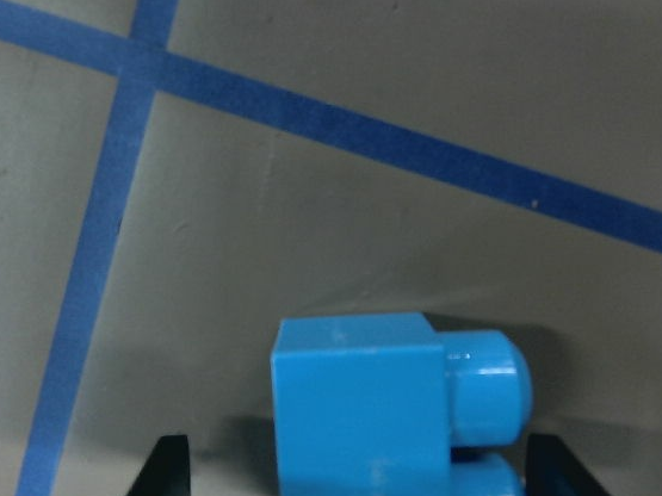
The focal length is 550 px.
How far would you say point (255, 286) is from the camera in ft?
0.48

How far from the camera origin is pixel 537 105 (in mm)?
141

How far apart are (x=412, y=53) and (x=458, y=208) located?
0.04 meters

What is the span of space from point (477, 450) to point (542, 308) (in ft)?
0.13

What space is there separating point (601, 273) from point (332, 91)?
8.5cm

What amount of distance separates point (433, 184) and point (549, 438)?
71mm

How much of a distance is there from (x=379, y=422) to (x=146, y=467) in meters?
0.06

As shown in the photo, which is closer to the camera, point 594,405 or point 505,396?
point 505,396

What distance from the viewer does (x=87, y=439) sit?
152 mm

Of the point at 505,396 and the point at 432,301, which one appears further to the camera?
the point at 432,301

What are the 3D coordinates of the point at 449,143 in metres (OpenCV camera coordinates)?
(0.030, -0.027, 0.143)

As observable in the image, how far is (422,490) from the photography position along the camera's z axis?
0.12 metres

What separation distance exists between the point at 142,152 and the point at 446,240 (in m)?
0.08

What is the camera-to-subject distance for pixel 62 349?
0.490 feet

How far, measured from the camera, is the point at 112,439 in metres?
0.15

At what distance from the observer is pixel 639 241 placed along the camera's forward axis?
14.6 cm

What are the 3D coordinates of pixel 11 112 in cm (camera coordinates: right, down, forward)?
(-8.3, -3.5, 14.1)

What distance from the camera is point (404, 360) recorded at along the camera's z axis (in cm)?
11.8

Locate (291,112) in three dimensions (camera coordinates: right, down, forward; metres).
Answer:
(-0.010, -0.035, 0.142)

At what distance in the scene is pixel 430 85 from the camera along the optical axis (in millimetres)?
141
